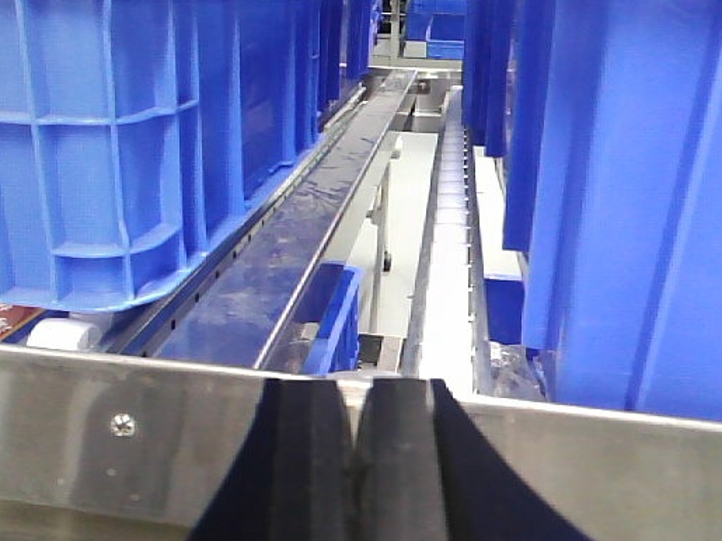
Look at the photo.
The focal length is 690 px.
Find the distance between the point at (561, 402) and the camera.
10.1 in
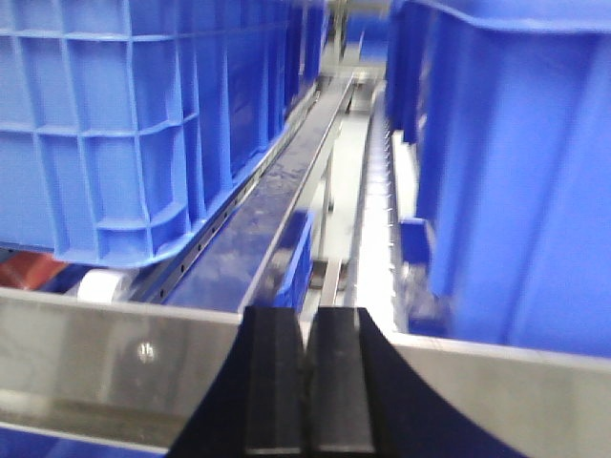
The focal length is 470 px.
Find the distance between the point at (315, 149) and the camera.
21.5 in
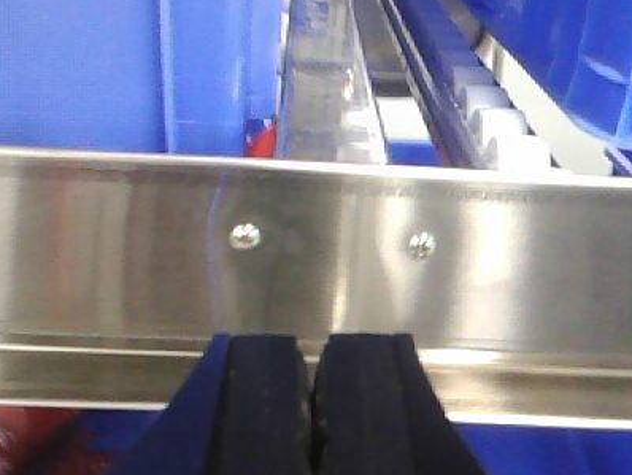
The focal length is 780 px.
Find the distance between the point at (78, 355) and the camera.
11.1 in
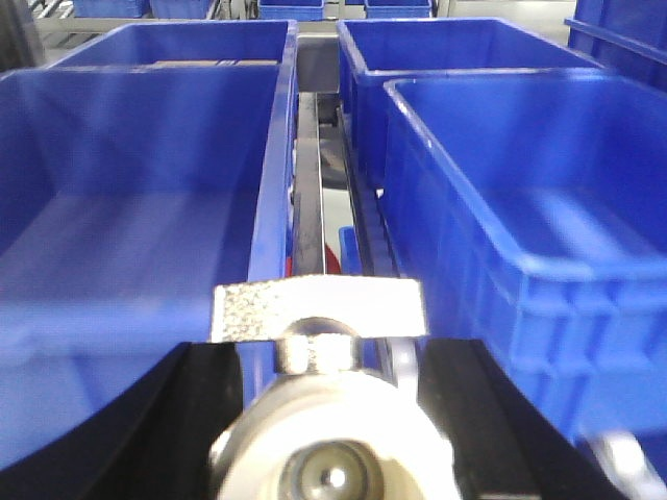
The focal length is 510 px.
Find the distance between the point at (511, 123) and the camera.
26.3 in
